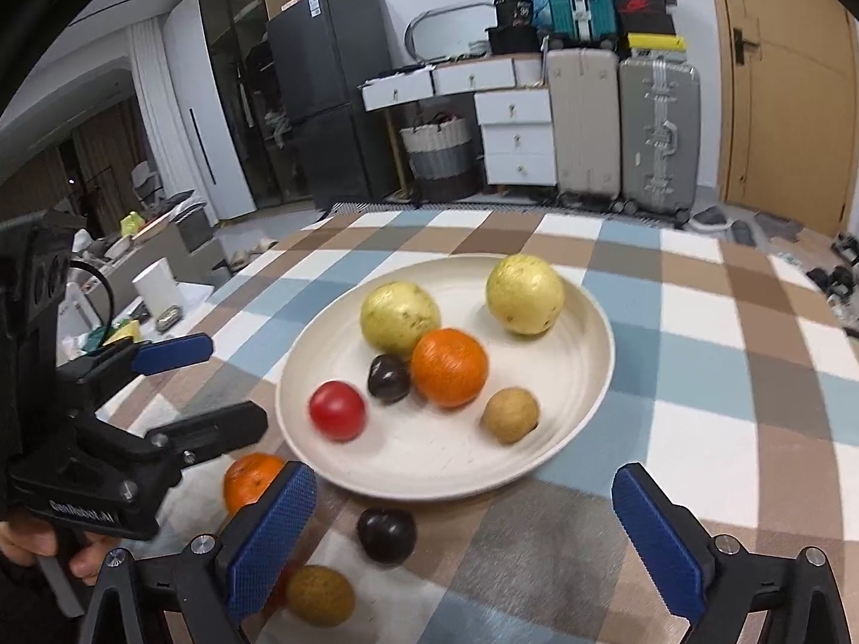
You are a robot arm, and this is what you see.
* **the red tomato at (336, 408) grasp width (millimeters):** 33
